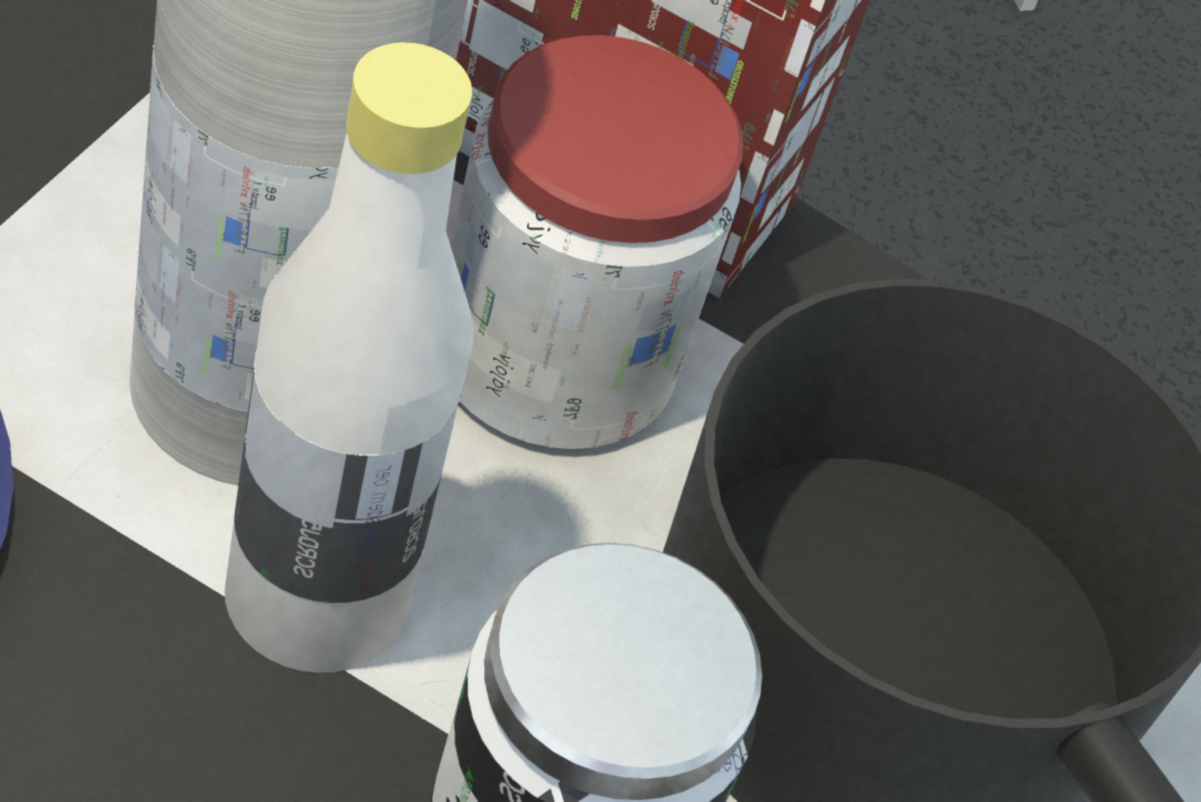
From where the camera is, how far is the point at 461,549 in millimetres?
815

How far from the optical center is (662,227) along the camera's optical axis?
765 millimetres

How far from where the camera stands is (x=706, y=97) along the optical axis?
0.80 meters

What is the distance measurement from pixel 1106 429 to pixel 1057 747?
142 millimetres

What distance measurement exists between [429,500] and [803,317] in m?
0.14

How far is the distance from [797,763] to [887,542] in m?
0.13

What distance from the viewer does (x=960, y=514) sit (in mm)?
861

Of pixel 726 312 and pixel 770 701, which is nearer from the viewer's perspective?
pixel 770 701

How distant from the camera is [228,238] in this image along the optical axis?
72.3 centimetres

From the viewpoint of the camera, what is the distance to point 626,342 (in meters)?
0.80

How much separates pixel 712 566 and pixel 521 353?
117mm

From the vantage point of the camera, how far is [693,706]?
24.47 inches

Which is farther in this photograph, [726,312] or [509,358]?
[726,312]

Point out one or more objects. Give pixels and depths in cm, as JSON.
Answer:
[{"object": "jar", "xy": [605, 686], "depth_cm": 62.0}]

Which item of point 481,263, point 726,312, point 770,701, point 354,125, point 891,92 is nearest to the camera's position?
point 354,125

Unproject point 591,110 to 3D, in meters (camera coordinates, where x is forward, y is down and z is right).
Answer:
(0.782, -0.093, -0.003)

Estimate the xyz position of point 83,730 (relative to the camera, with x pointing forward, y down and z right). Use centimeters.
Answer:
(74.6, 10.0, -15.8)

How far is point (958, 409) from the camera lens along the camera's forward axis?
84.4 cm
